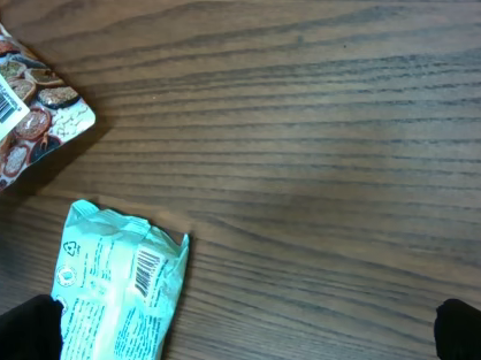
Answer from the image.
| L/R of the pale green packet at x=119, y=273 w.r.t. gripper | left |
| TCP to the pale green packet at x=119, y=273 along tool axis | 4 inches |
